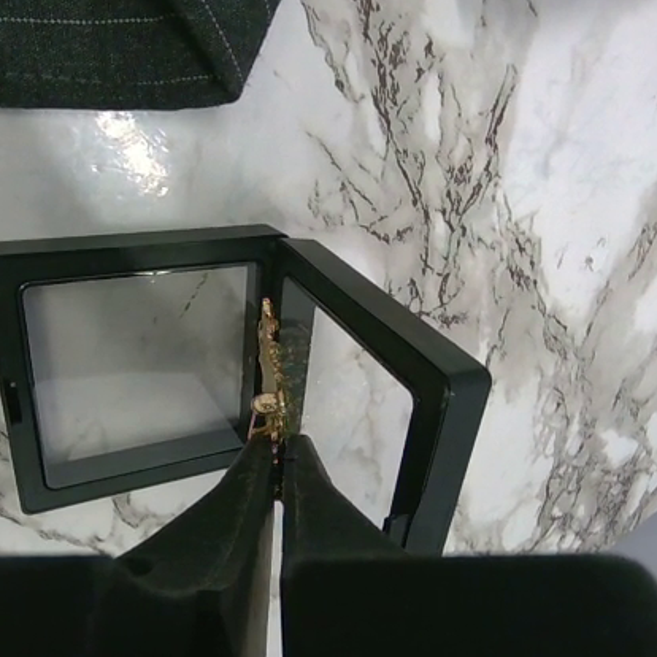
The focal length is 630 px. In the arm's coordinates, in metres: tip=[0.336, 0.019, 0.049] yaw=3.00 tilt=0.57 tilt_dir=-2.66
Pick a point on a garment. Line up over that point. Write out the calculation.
Garment: pixel (102, 45)
Where the gripper would land: (224, 375)
Offset right in the image ≈ -0.021 m
Offset up in the image ≈ 0.086 m
Image right, in the arm's axes = (cos(yaw), sin(yaw)) = (cos(3.00), sin(3.00)) = (-0.990, 0.141)
Image up, in the arm's axes = (-sin(yaw), cos(yaw)) = (-0.141, -0.990)
Move = offset right * image right + offset up * image up = -0.021 * (-0.990, 0.141) + 0.086 * (-0.141, -0.990) = (0.009, -0.088) m
New position = tip + move = (0.336, 0.019) + (0.009, -0.088) = (0.345, -0.069) m
Distance to move = sqrt(0.009^2 + (-0.088)^2) = 0.088 m
Lined up already (within 0.02 m)? 0.088 >= 0.02, so no
